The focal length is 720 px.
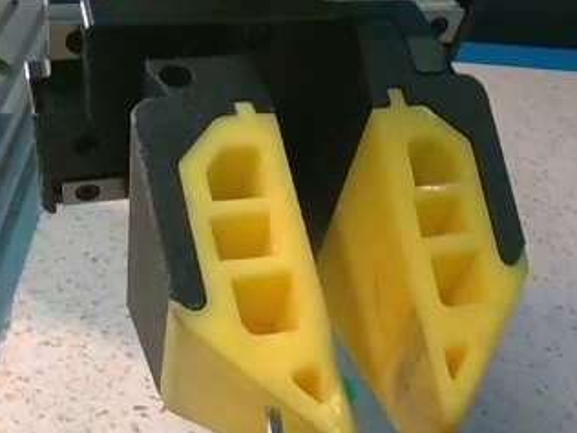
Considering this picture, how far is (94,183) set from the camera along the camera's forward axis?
16.1 cm

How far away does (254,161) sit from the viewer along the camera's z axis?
0.129m

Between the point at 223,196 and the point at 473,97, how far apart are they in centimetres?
5.6

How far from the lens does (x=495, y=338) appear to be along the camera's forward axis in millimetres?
128

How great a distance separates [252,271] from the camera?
119 mm

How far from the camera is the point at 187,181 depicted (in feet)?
0.398

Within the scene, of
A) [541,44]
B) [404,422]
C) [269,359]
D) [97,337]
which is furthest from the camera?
[541,44]

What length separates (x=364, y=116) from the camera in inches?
5.65

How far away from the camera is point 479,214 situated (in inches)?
5.35

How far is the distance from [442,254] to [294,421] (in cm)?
4.2

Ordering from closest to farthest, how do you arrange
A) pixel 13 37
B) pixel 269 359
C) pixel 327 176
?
pixel 269 359 < pixel 327 176 < pixel 13 37

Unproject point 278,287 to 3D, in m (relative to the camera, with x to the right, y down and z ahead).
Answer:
(-0.002, 0.012, 0.121)

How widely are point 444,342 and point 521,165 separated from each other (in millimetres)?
430

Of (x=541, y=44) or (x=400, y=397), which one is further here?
(x=541, y=44)

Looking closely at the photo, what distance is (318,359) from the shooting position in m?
0.116

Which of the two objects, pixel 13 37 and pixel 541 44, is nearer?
pixel 13 37

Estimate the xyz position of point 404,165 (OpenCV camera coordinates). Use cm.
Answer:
(2.2, -1.0, 13.6)

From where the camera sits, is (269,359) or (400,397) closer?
(269,359)

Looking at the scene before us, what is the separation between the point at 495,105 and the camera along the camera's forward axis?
23.72 inches

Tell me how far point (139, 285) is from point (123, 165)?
0.034 meters

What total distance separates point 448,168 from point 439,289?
2.4 centimetres

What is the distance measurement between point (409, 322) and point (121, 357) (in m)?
0.231

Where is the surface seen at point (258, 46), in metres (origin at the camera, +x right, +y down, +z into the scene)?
(-0.006, -0.034, 0.146)
